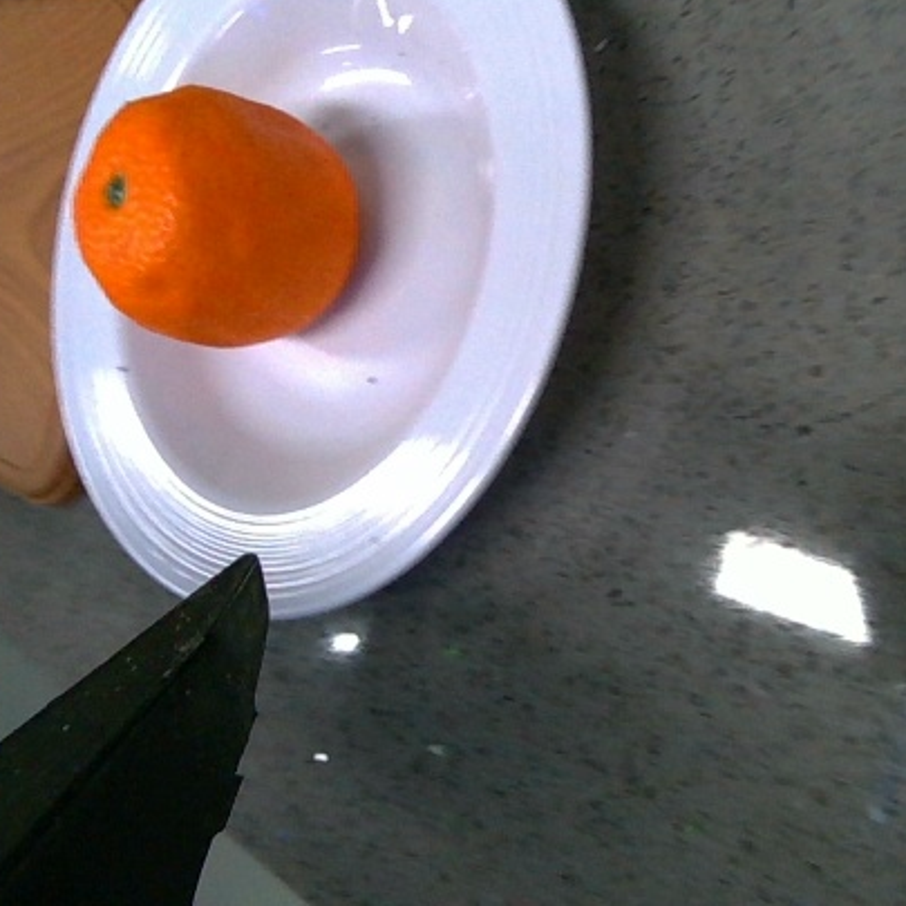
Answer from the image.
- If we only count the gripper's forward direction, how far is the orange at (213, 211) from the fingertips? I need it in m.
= 0.139
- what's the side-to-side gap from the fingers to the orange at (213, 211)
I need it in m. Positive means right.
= -0.090
